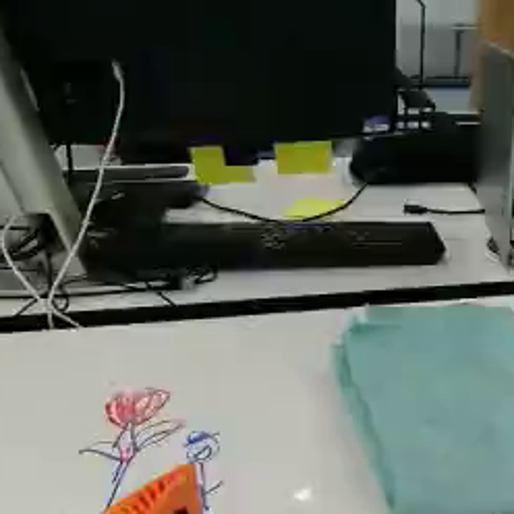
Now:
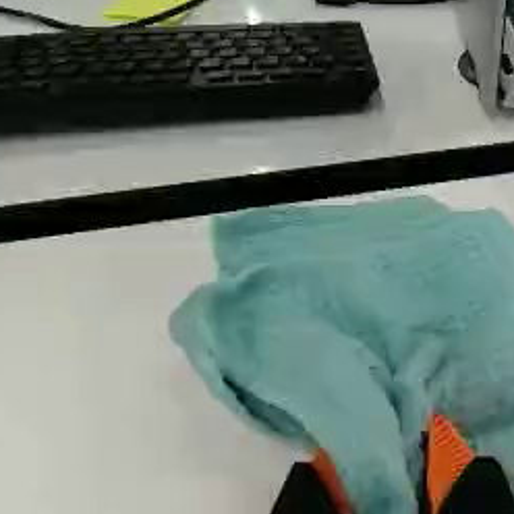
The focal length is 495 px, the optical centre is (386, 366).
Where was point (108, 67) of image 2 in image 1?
[304, 239]
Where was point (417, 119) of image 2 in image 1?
[466, 268]
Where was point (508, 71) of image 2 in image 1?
out of view
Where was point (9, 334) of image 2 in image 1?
[267, 350]
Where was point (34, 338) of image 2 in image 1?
[280, 352]
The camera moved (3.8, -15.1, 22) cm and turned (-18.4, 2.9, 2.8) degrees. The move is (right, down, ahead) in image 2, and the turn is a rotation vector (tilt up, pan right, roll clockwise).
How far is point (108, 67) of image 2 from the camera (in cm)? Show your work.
Match in image 1: (304, 239)
Lens distortion: small
Without the rotation = (304, 239) rotated by (18.4, -2.9, -2.8) degrees = (252, 50)
Shift in x = 252 - 108 = 144 px
Pixels from centre = 252 - 386 = -134 px
Depth = (focal length * move right - pixels from centre * move ahead) / shift = (495 * 3.8 - (-134) * 22) / 144 = (1881 - (-2948)) / 144 = 4829 / 144 = 33.5 cm
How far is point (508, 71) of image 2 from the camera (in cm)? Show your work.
Match in image 1: out of view, so can't triangulate
Estimated depth ≈ 34.5 cm
